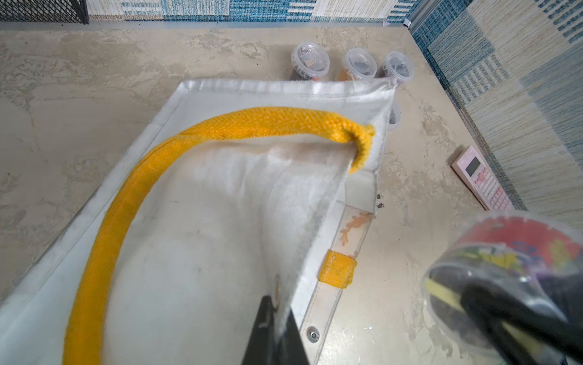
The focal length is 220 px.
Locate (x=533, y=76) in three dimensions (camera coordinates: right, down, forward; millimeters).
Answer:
(546, -224, 532)

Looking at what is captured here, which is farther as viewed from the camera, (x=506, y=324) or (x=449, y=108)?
(x=449, y=108)

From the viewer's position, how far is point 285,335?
71mm

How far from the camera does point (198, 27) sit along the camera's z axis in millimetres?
406

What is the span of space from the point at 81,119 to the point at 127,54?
129mm

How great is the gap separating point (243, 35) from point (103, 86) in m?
0.266

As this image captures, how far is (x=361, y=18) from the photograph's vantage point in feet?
2.010

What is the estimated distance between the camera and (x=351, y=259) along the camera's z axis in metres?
0.351

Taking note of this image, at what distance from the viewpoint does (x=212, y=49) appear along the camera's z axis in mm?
399

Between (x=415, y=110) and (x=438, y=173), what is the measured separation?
5.93 inches

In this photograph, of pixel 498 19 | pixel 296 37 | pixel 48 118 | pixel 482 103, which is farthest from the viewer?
pixel 482 103

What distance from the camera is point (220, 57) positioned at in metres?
0.400

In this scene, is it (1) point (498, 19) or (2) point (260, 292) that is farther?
(1) point (498, 19)

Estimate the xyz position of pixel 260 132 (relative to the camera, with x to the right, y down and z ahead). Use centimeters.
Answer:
(-1.7, -2.6, 11.9)

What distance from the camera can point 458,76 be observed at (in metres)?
0.652

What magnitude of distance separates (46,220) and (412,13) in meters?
0.947

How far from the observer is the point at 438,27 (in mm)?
667

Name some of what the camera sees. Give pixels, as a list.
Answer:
- yellow handle (115, 228)
